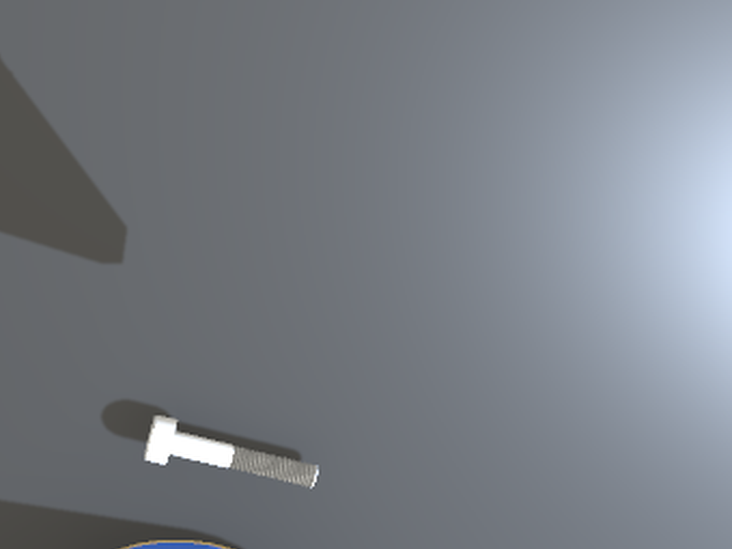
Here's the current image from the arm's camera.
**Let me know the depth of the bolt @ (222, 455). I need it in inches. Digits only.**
7.6

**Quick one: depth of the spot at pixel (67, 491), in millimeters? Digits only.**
203

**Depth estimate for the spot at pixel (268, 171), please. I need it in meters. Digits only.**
0.176

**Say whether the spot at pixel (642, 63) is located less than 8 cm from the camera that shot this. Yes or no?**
no

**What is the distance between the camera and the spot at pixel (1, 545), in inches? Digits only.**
8.2

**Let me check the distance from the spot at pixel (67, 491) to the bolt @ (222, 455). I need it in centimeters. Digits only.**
4.6

